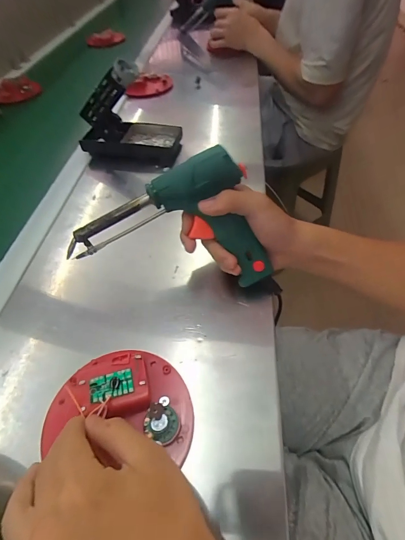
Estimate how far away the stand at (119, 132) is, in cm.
51.8
